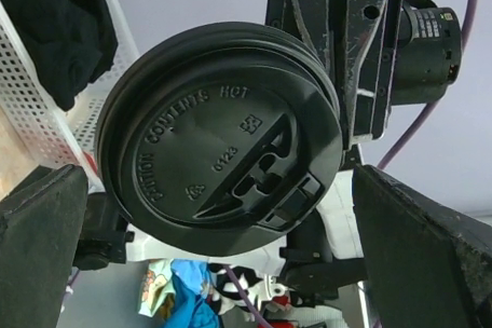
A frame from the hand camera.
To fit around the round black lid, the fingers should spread 8.5 centimeters.
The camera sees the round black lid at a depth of 15.6 centimeters.
